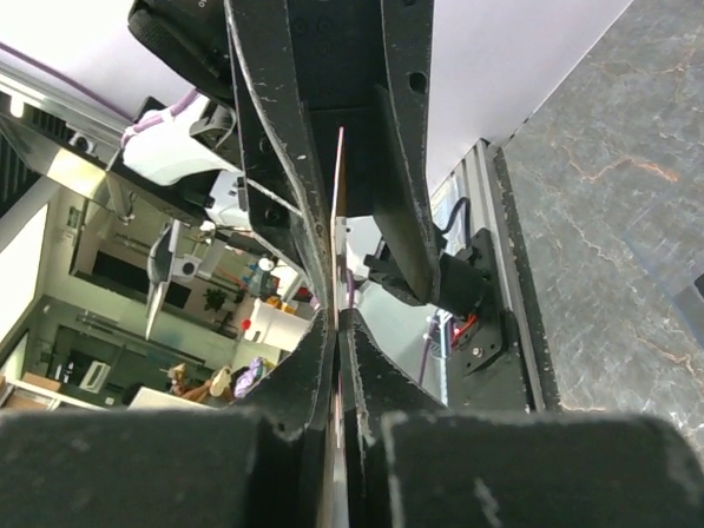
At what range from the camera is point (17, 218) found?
410.1 centimetres

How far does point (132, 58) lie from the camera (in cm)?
76.3

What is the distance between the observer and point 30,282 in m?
4.344

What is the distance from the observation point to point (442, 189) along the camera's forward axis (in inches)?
34.43

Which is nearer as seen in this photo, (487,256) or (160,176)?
(160,176)

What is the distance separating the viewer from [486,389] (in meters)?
0.529

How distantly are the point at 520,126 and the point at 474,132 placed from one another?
8.6 centimetres

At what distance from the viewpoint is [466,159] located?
0.836m

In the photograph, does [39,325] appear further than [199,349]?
No

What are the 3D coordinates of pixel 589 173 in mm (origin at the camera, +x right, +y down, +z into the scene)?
(247, -94, 532)

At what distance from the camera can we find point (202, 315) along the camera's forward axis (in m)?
5.201

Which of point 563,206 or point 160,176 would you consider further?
point 563,206

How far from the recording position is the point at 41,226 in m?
4.321

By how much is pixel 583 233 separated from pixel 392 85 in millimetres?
379

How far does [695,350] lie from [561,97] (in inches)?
15.97

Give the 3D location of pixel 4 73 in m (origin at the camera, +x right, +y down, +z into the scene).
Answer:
(-0.550, -0.301, 0.786)

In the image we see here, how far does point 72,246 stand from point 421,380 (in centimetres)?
468.0
